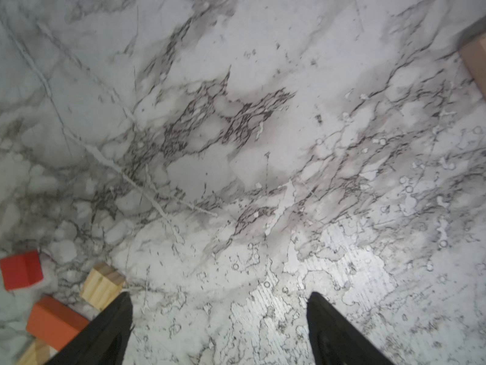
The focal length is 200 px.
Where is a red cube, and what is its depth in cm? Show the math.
Pixel: (21, 274)
Edges: (18, 254), (25, 287)
Apparent size = sqrt((25 - 18)^2 + (287 - 254)^2) = 34 px
True size ≈ 3.2 cm
Distance from the camera = focal length * true size / apparent size = 200 * 3.2 / 34 = 18.8 cm
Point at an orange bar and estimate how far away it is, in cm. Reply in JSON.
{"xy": [55, 322], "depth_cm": 19.7}
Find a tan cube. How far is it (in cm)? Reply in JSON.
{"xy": [102, 286], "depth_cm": 18.8}
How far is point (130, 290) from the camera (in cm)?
19.9
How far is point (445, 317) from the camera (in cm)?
16.2
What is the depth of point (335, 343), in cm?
6.3
